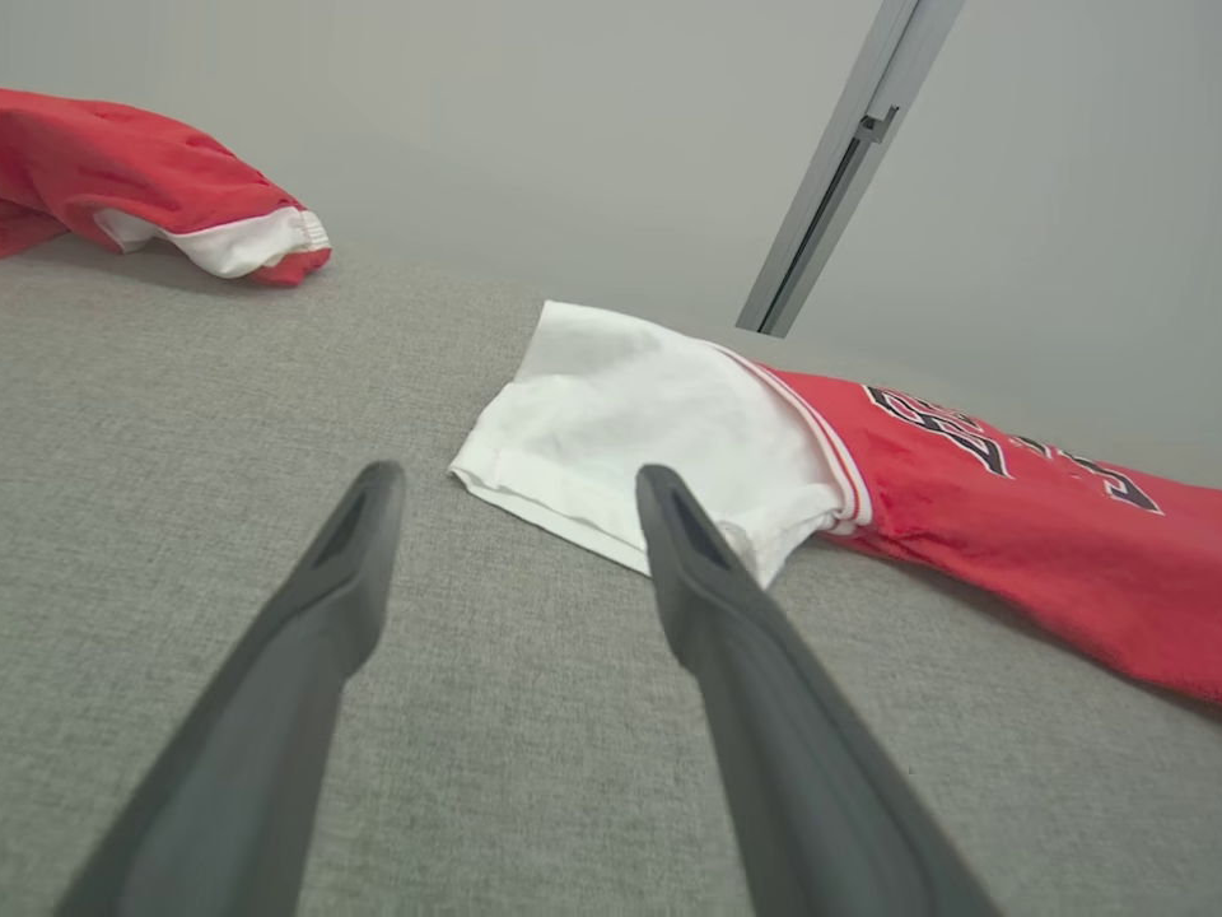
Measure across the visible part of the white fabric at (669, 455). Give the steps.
Actual size ≈ 12.6 cm
Edges: (513, 381), (823, 528)
Size in pixels = sqrt((823 - 513)^2 + (528 - 381)^2) = 343 px
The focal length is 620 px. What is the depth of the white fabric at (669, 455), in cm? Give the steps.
Distance = focal length * actual size / size in pixels = 620 * 12.6 / 343 = 22.8 cm
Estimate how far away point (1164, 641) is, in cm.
21.6
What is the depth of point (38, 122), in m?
0.248
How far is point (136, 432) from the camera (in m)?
0.215
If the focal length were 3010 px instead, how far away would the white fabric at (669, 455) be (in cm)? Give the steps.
Distance = focal length * actual size / size in pixels = 3010 * 12.6 / 343 = 110.6 cm
